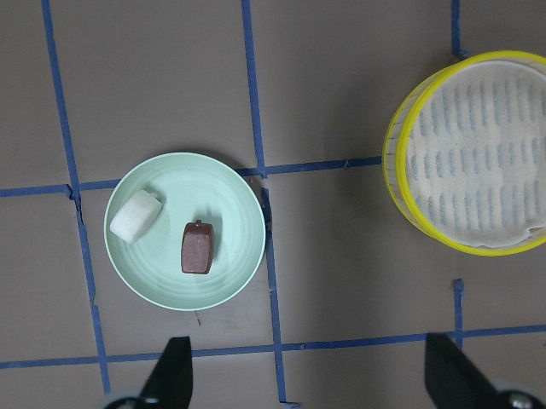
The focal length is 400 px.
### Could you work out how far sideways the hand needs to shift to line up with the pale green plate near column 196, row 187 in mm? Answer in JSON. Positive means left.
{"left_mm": 114}

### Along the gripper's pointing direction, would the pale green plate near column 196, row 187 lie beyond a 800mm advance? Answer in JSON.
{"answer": false}

